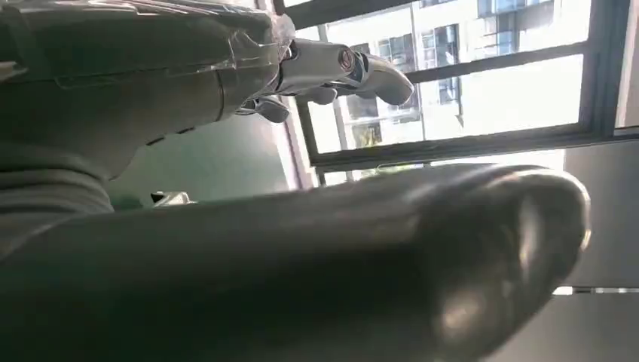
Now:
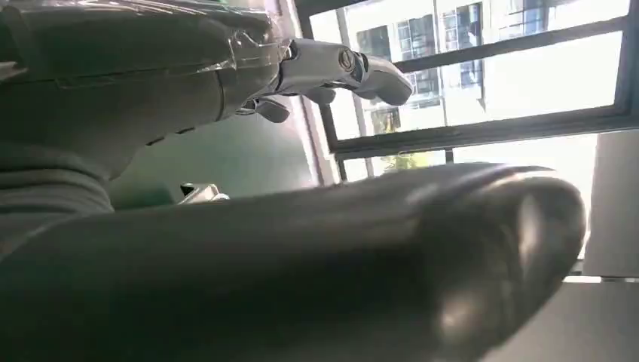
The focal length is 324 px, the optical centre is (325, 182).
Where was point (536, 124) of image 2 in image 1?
[509, 140]
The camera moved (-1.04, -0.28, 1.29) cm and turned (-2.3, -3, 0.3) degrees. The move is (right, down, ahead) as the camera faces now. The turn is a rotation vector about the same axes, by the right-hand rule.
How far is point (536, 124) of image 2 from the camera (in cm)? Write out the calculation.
Match in image 1: (509, 140)
Lens distortion: small
Without the rotation = (509, 140) rotated by (2.3, 3, -0.3) degrees = (533, 124)
Shift in x = 533 − 536 = -3 px, too small to triangulate
Estimated depth ≈ 181.1 cm
